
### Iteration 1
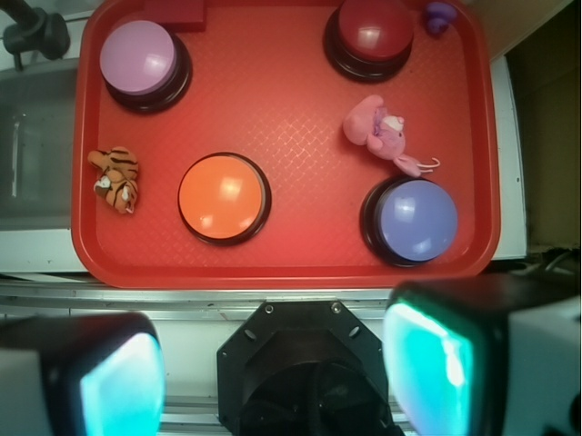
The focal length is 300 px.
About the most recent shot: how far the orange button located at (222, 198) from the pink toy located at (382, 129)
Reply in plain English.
It comes to 5.9 inches.
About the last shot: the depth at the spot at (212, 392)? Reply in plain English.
The depth is 10.8 inches.

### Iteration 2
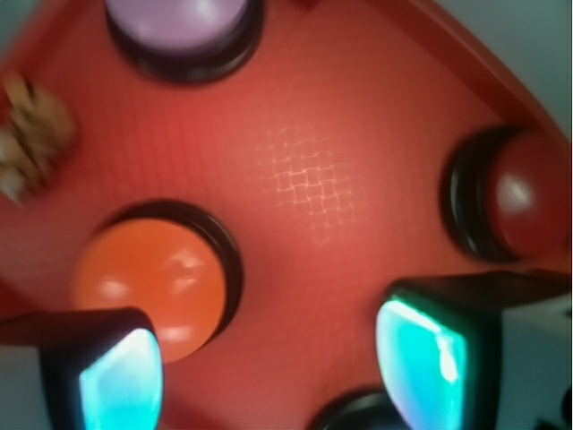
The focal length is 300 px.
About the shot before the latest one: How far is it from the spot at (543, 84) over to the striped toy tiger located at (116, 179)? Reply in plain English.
Looks like 16.2 inches.
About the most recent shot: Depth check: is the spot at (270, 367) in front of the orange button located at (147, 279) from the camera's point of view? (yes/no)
no
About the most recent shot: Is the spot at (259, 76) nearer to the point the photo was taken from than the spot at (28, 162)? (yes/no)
no
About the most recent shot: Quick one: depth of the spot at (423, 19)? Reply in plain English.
Roughly 6.3 inches from the viewpoint.
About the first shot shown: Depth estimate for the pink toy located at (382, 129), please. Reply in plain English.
Estimated at 10.1 inches.
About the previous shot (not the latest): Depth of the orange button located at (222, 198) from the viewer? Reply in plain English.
It's 9.8 inches away.
